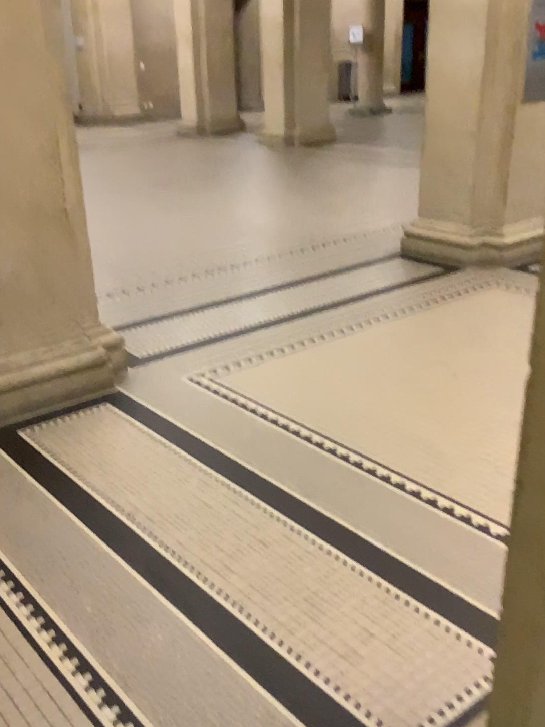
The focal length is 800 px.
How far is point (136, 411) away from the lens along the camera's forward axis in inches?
153

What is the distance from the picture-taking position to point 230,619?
2.45 m

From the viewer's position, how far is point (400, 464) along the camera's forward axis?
131 inches

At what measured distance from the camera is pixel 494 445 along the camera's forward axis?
3470 mm

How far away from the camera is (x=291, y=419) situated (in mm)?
3750

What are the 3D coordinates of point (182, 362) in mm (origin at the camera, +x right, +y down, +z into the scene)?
(-507, -3, 4444)

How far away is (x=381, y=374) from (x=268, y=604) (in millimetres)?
1946

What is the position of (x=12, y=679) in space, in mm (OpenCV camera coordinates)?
(-739, 897, 2226)

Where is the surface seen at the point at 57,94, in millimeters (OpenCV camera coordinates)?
(-1010, -1258, 3771)

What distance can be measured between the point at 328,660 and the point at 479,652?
44cm

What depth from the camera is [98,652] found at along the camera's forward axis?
2.32 metres

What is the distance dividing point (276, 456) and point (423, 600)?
3.54ft

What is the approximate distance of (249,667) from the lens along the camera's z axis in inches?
88.6

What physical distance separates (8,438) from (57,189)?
1.21 m

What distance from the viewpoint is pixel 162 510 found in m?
3.04

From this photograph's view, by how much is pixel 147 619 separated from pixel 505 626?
1267 mm

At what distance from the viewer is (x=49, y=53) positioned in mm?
3655

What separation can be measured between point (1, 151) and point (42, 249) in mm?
487
